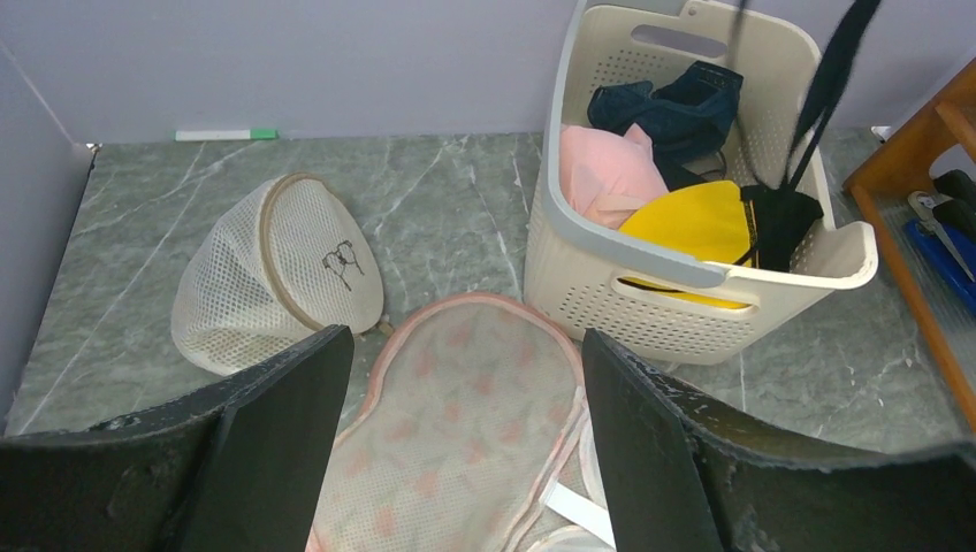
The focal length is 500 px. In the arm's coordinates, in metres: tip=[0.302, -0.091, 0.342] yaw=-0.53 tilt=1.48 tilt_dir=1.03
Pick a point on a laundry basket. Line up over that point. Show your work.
Laundry basket: at (584, 258)
Spot straight below the gripper: (434, 508)
Error right in the image: about 0.102 m
Error up in the image: about 0.168 m
Image right, in the arm's axes = (cos(yaw), sin(yaw)) = (cos(-0.53), sin(-0.53)) = (0.863, -0.506)
Image up, in the arm's axes = (-sin(yaw), cos(yaw)) = (0.506, 0.863)
Move = error right * image right + error up * image up = 0.102 * (0.863, -0.506) + 0.168 * (0.506, 0.863) = (0.173, 0.093) m
Target = tip + move = (0.302, -0.091) + (0.173, 0.093) = (0.475, 0.002) m
Length of the move = sqrt(0.173^2 + 0.093^2) = 0.196 m
Lined up already (within 0.02 m)? 0.196 >= 0.02, so no
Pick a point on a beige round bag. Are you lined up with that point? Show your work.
Beige round bag: at (279, 281)
Spot straight below the gripper: (434, 508)
Error right in the image: about -0.137 m
Error up in the image: about 0.149 m
Image right, in the arm's axes = (cos(yaw), sin(yaw)) = (cos(-0.53), sin(-0.53)) = (0.863, -0.506)
Image up, in the arm's axes = (-sin(yaw), cos(yaw)) = (0.506, 0.863)
Move = error right * image right + error up * image up = -0.137 * (0.863, -0.506) + 0.149 * (0.506, 0.863) = (-0.043, 0.198) m
Target = tip + move = (0.302, -0.091) + (-0.043, 0.198) = (0.259, 0.107) m
Length of the move = sqrt((-0.043)^2 + 0.198^2) = 0.203 m
Lined up (within 0.02 m)? 0.203 >= 0.02, so no
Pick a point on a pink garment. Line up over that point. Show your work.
Pink garment: at (611, 181)
Spot straight below the gripper: (434, 508)
Error right in the image: about 0.146 m
Error up in the image: about 0.277 m
Image right, in the arm's axes = (cos(yaw), sin(yaw)) = (cos(-0.53), sin(-0.53)) = (0.863, -0.506)
Image up, in the arm's axes = (-sin(yaw), cos(yaw)) = (0.506, 0.863)
Move = error right * image right + error up * image up = 0.146 * (0.863, -0.506) + 0.277 * (0.506, 0.863) = (0.266, 0.165) m
Target = tip + move = (0.302, -0.091) + (0.266, 0.165) = (0.568, 0.074) m
Length of the move = sqrt(0.266^2 + 0.165^2) = 0.313 m
Lined up already (within 0.02 m)? 0.313 >= 0.02, so no
